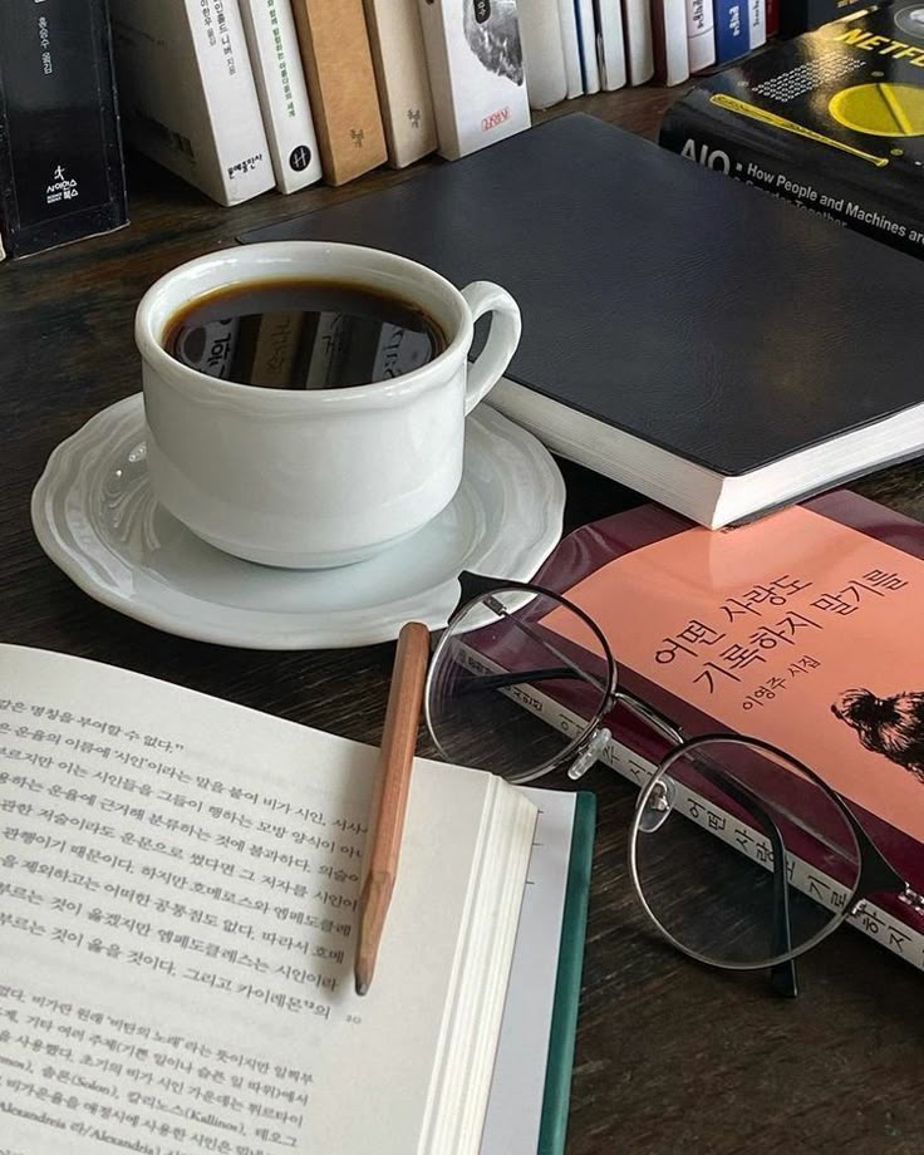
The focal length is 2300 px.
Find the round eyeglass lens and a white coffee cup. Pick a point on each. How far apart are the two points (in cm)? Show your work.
Round eyeglass lens: pixel (742, 854), depth ≈ 55.0 cm
White coffee cup: pixel (319, 433), depth ≈ 58.3 cm
Offset in the image plane ≈ 14.6 cm
Depth offset = 58.3 - 55.0 = 3.3 cm
Total distance = √(offset in the image plane² + depth offset²) = √(14.6² + 3.3²) = 15.0 cm
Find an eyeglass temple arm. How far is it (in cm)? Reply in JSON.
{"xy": [714, 776], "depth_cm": 55.3}
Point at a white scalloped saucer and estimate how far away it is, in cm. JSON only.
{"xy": [288, 601], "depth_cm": 60.7}
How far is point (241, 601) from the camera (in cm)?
60.4
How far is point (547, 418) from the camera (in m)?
0.672
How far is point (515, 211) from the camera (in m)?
0.778
